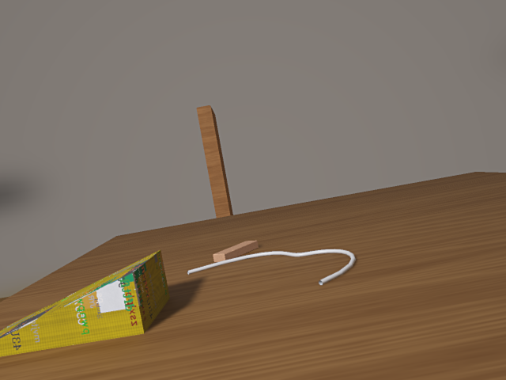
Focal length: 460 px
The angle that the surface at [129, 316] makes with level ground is 90 degrees.
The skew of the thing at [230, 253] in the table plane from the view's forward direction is 36 degrees.
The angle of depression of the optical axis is 3 degrees.
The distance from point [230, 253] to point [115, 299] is 260 millimeters.
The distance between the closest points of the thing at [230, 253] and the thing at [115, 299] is 145 millimeters.
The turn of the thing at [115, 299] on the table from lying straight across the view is 2 degrees.
